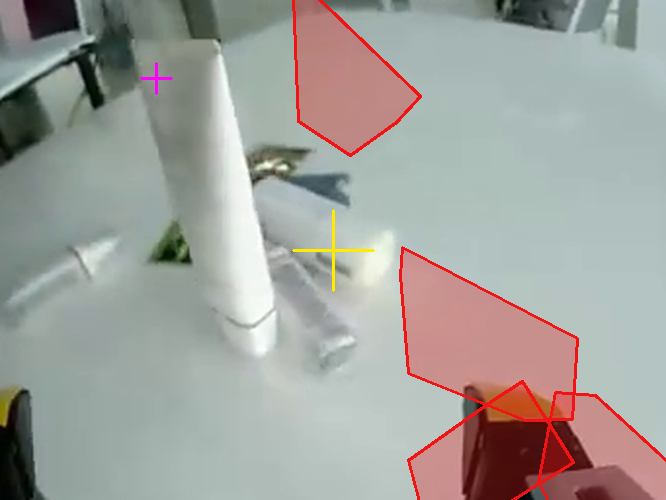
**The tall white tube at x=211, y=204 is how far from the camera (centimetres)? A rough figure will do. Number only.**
18

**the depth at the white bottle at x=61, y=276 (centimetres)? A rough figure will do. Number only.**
29

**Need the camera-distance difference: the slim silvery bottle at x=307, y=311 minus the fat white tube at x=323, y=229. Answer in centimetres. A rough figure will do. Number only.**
-5

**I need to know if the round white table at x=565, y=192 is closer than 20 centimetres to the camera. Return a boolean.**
false

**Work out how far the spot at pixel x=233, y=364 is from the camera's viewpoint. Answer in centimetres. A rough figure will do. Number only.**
25

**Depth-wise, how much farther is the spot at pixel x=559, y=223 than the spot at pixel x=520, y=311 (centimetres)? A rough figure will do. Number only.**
6

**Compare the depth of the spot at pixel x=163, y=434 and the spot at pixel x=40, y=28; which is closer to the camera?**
spot at pixel x=163, y=434

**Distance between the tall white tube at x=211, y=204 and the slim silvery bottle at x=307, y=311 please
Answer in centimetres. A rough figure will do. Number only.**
9

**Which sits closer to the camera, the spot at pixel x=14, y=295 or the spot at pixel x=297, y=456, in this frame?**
spot at pixel x=297, y=456

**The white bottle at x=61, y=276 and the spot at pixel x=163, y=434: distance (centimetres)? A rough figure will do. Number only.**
17

